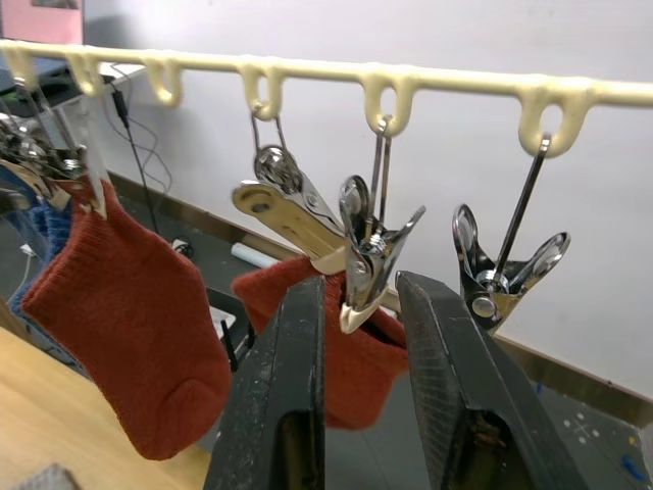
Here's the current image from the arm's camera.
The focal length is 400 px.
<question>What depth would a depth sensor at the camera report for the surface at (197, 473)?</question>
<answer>27.3 centimeters</answer>
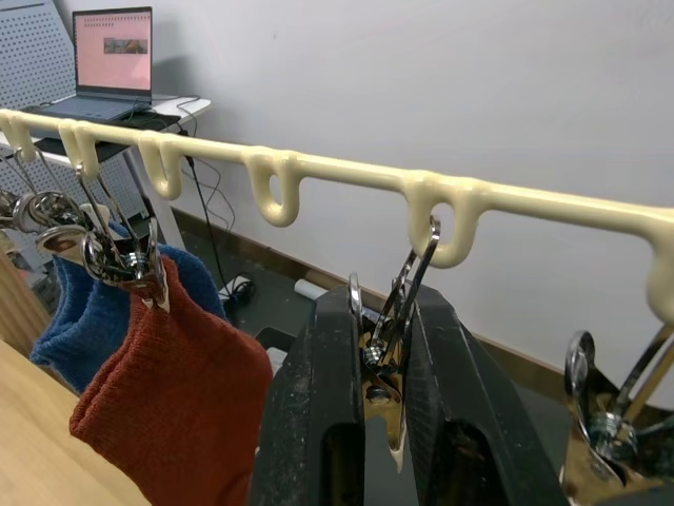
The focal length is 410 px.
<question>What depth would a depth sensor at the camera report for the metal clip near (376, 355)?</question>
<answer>8.6 centimeters</answer>
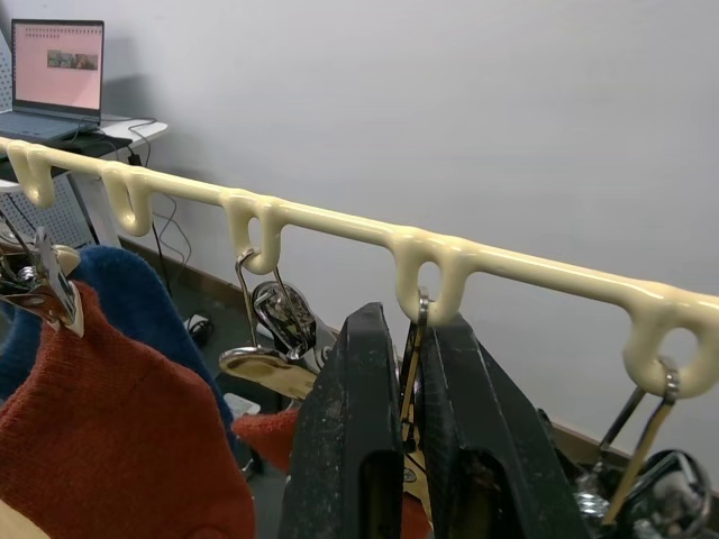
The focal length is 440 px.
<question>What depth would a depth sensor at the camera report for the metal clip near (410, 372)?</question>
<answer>8.8 centimeters</answer>
